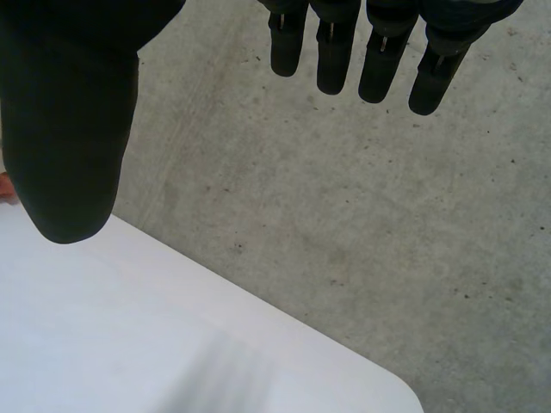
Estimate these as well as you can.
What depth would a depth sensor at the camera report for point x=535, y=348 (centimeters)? 63.3 centimeters
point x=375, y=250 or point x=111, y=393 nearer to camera Point x=111, y=393
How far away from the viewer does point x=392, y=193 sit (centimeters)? 64.2 centimeters
